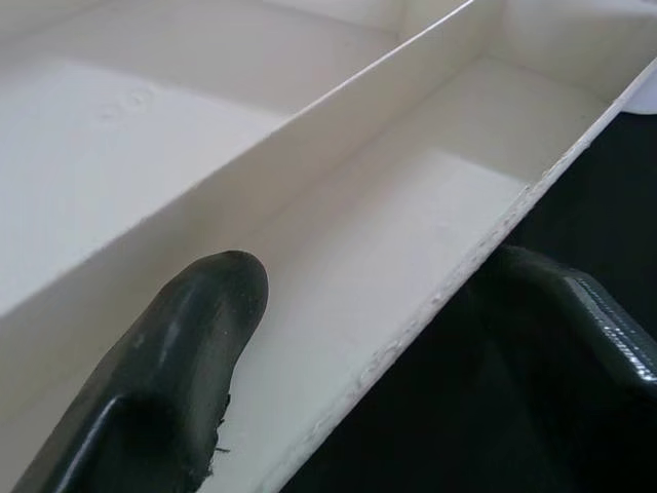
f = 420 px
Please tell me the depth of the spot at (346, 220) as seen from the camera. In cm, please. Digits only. 12.8
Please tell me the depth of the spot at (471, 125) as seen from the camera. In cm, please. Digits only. 15.9
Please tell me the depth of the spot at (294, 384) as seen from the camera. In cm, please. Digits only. 9.5
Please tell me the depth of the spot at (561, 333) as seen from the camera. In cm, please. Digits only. 6.7
